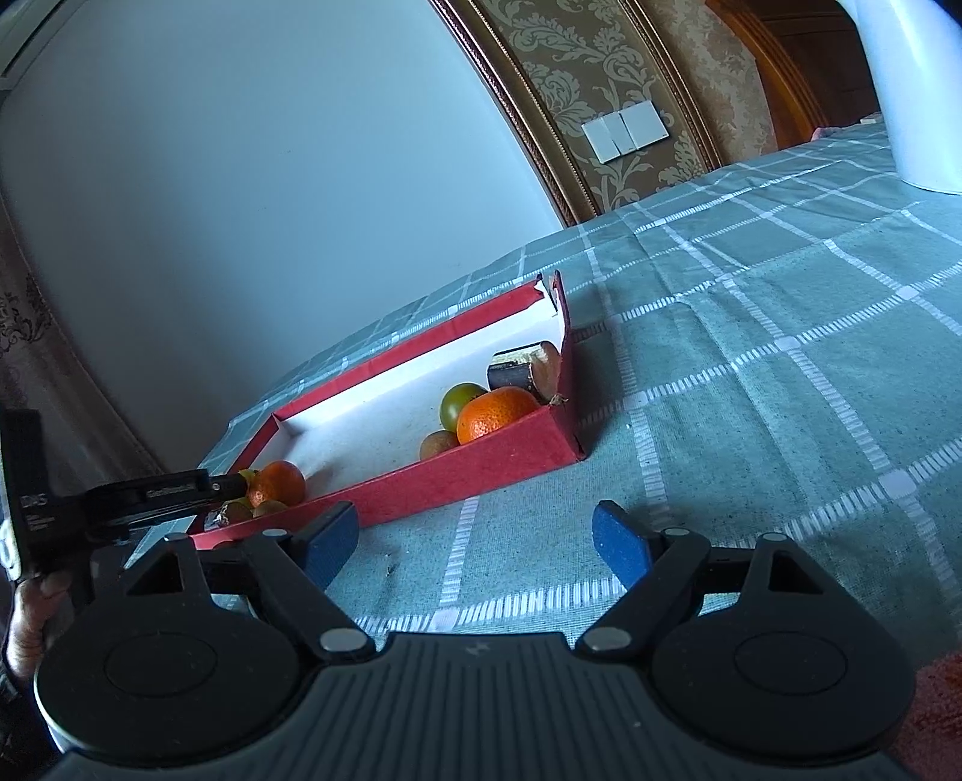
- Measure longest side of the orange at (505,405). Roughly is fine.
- 4 centimetres
